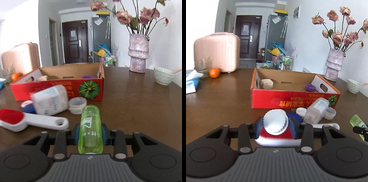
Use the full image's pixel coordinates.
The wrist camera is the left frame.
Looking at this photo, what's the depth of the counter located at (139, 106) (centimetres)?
roughly 26.8 cm
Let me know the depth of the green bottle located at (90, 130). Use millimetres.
roughly 114 mm
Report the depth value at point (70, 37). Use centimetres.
roughly 429.1 cm
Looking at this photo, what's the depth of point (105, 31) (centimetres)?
roughly 267.9 cm
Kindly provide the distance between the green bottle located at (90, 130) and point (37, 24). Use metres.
roughly 3.135 m
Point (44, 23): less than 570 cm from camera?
yes
